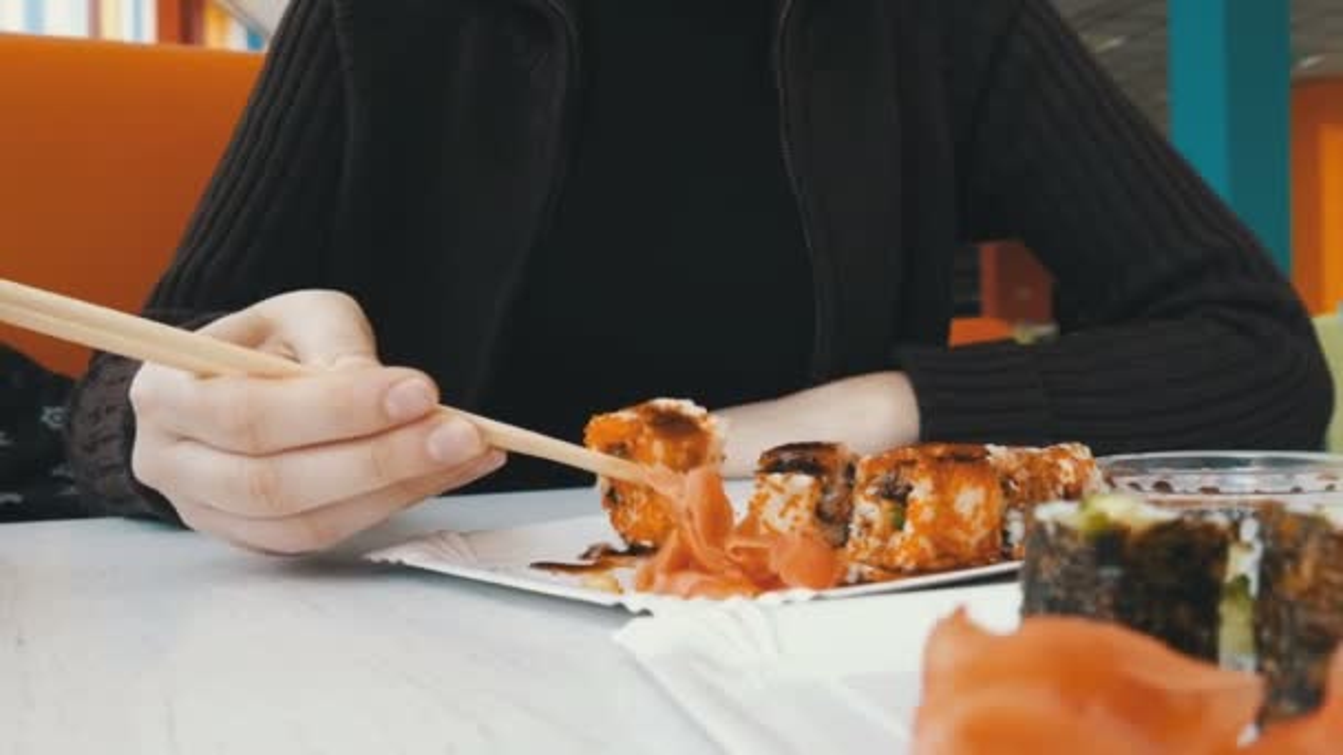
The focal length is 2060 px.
Can you see whether the sushi roll @ (1297, 605) or the white rectangular plate @ (575, 541) is farther from the camera?

The white rectangular plate is the farther one.

Sanity check: how long is the plate of sushi @ (767, 519) really?

That's around 18.0 cm.

